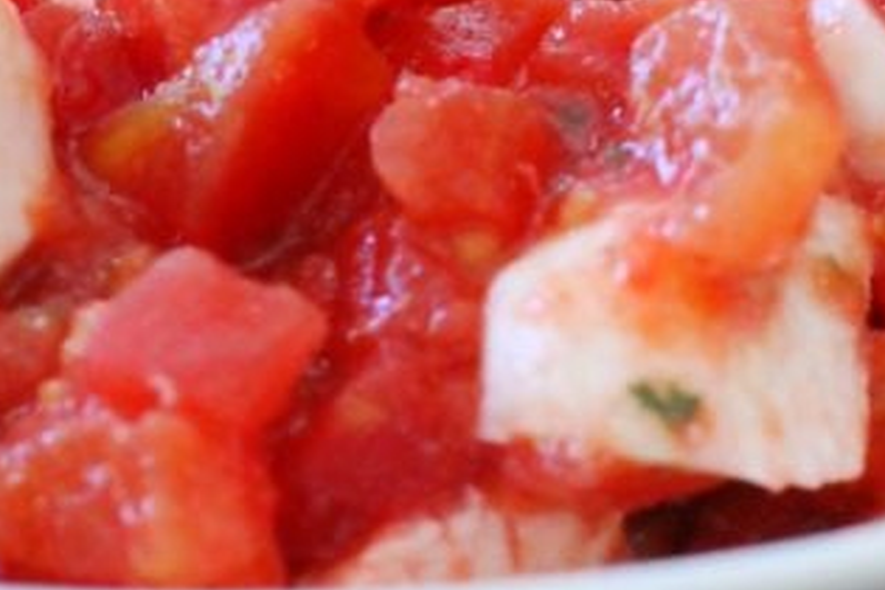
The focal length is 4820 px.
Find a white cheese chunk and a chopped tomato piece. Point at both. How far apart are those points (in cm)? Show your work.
White cheese chunk: pixel (684, 355), depth ≈ 30.3 cm
Chopped tomato piece: pixel (127, 501), depth ≈ 30.2 cm
Offset in the image plane ≈ 3.6 cm
Depth offset = 30.3 - 30.2 = 0.1 cm
Straight-line distance = √(offset in the image plane² + depth offset²) = √(3.6² + 0.1²) = 3.6 cm
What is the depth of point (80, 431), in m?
0.306
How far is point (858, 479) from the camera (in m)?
0.313
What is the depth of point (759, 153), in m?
0.312
